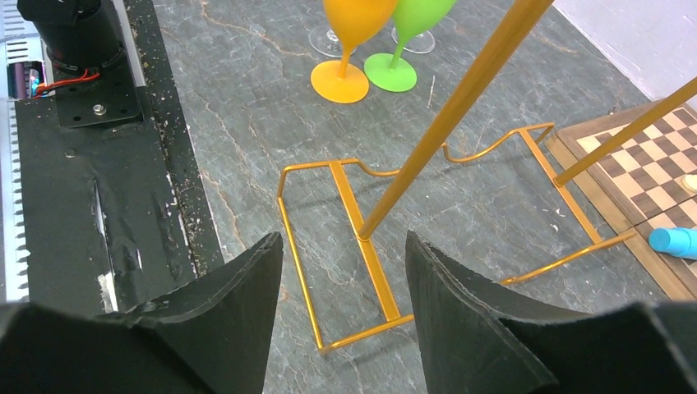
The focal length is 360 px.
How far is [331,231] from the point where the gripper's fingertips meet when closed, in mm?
197

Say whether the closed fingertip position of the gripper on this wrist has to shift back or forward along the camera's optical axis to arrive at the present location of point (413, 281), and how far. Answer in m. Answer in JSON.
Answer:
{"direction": "back", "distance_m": 0.021}

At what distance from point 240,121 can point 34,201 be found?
0.638 ft

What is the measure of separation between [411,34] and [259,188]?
24.7 centimetres

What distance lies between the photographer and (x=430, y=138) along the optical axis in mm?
174

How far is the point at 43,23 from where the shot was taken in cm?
31.5

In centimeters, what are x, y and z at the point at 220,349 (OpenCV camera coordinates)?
(-2.7, 3.3, 7.6)

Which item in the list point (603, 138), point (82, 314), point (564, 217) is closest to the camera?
point (82, 314)

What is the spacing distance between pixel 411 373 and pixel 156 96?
1.240 feet

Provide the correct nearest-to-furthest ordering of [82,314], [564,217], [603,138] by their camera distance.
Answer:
1. [82,314]
2. [564,217]
3. [603,138]

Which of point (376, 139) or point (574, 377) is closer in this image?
point (574, 377)

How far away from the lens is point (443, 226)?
1.225 feet

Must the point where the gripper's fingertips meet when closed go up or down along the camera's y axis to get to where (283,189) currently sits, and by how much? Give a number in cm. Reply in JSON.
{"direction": "up", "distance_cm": 2.6}

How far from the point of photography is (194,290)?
0.283 ft

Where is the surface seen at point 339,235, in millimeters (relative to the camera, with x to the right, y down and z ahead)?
(-7, 36, 344)

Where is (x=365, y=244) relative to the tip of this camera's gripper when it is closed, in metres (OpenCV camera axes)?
(0.016, 0.021, 0.143)

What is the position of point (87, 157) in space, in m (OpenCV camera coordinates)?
(-0.242, -0.038, 0.328)

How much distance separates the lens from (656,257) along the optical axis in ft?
1.26

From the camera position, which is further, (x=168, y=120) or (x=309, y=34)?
(x=309, y=34)

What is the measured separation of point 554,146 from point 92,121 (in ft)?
1.74

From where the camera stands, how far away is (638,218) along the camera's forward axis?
40.2 cm

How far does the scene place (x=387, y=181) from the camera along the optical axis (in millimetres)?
390

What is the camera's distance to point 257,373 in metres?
0.11

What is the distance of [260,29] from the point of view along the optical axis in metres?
0.47

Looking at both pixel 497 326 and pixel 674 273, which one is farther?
pixel 674 273

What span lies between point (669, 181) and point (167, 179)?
0.59 metres

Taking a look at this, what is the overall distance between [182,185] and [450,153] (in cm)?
30.0
